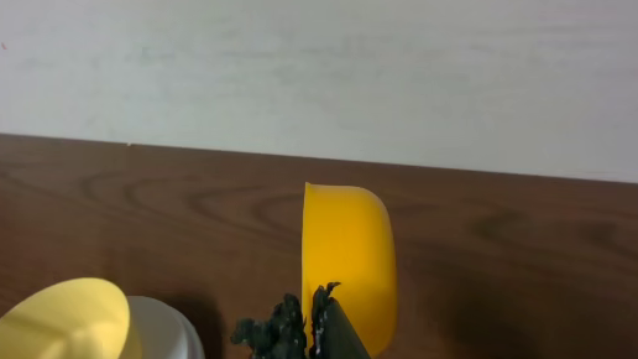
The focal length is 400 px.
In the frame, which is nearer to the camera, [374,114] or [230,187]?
[374,114]

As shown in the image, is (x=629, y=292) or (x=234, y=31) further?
(x=234, y=31)

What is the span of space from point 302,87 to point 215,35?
0.390 ft

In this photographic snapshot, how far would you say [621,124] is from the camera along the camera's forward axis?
40.1 cm

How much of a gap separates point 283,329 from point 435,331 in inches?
10.62

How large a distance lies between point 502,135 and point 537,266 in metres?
0.150

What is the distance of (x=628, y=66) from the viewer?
37.3 centimetres

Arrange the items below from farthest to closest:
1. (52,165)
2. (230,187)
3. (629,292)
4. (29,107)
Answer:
(29,107) > (52,165) > (230,187) > (629,292)

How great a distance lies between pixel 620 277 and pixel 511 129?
17.0 centimetres

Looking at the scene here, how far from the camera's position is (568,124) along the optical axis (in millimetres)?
415

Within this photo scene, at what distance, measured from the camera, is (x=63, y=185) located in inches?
22.41

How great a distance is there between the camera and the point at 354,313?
11.6 cm

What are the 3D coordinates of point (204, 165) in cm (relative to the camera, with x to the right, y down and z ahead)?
(-16.0, -2.0, 55.3)

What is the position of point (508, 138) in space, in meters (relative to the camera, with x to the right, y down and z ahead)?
(0.201, -0.044, 0.439)

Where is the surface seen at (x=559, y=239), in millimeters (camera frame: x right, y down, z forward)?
(218, 55, 373)

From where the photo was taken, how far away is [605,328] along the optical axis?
0.303m

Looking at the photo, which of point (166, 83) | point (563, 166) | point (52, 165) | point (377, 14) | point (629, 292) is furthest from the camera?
point (52, 165)

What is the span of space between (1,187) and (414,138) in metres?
0.616

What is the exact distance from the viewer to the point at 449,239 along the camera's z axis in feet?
1.283

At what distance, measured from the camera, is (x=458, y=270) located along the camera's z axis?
0.361 m

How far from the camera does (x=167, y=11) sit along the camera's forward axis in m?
0.471

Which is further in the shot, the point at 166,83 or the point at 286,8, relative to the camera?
the point at 166,83

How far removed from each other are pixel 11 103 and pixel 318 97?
1.909 feet
